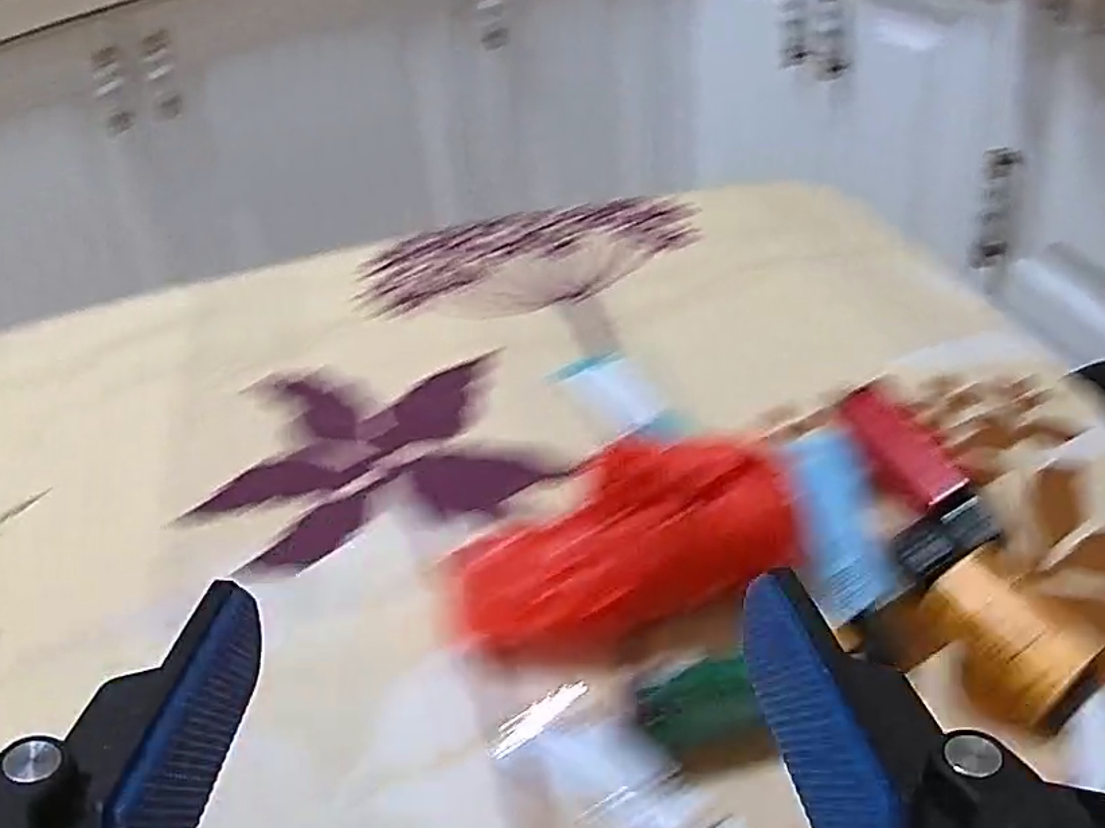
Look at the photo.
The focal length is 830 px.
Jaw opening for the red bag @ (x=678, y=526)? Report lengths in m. 0.044m
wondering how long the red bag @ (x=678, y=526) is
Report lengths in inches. Looks like 3.7in.
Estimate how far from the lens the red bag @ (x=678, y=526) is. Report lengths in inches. 7.9in or so.
